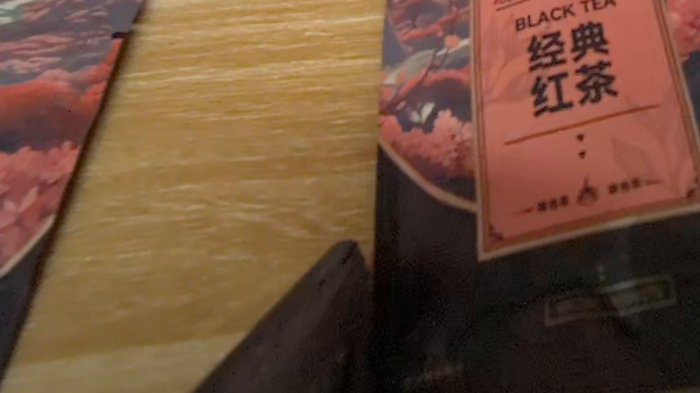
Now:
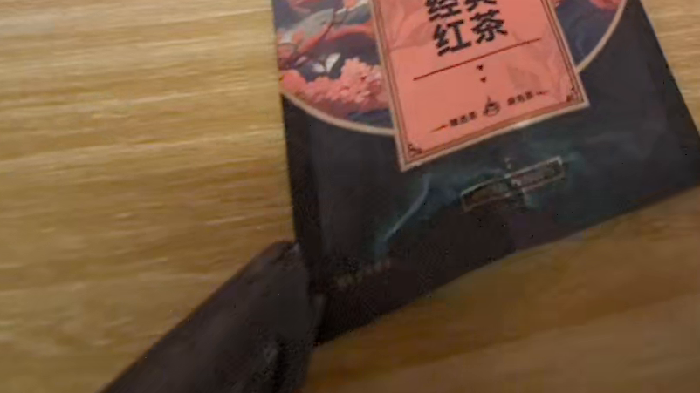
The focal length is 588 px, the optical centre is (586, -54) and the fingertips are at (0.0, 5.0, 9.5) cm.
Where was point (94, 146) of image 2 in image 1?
[309, 60]
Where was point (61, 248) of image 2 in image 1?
[292, 147]
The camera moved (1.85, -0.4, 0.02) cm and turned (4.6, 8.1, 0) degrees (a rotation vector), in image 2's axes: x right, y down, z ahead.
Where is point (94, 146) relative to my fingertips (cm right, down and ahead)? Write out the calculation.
In image 1: (309, 60)
Lens distortion: small
Corrected for the turn = (309, 60) rotated by (-4.6, -8.1, 0) degrees = (192, 122)
Disparity in x = 192 − 94 = 98 px
Pixels from centre = 192 − 586 = -394 px
Depth = (focal length × move right − pixels from centre × move ahead) / disparity = (588 × 1.85 − (-394) × 0.02) / 98 = (1087.8 − (-7.88)) / 98 = 1095.68 / 98 = 11.2 cm
Right of the camera ≈ -9.4 cm
Down from the camera ≈ 3.6 cm
Offset = (right, down, depth) − fingertips = (-9.4, 3.6, 11.2) − (0.0, 5.0, 9.5) = (-9.4, -1.4, 1.7) cm
Between the fingers? no
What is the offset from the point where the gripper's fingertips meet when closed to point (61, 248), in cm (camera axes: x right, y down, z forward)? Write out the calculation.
In image 1: (292, 147)
Lens distortion: small
Corrected for the turn = (292, 147) rotated by (-4.6, -8.1, 0) degrees = (167, 222)
Disparity in x = 167 − 61 = 106 px
Pixels from centre = 167 − 586 = -419 px
Depth = (focal length × move right − pixels from centre × move ahead) / disparity = (588 × 1.85 − (-419) × 0.02) / 106 = (1087.8 − (-8.38)) / 106 = 1096.18 / 106 = 10.3 cm
Right of the camera ≈ -9.2 cm
Down from the camera ≈ 5.0 cm
Offset = (right, down, depth) − fingertips = (-9.2, 5.0, 10.3) − (0.0, 5.0, 9.5) = (-9.2, 0.0, 0.8) cm
Between the fingers? no
